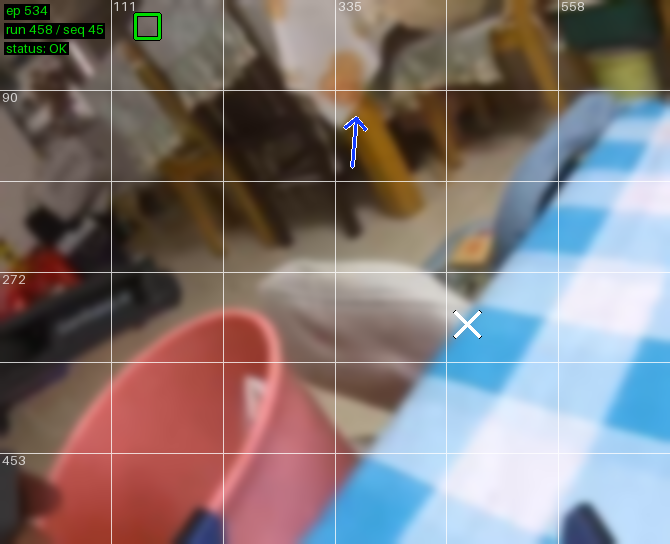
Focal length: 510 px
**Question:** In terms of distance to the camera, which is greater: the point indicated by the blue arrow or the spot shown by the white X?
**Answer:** point indicated by the blue arrow

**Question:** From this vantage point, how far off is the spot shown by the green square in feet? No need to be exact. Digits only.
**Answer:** 4

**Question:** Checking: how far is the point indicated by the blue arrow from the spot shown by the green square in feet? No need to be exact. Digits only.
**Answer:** 2

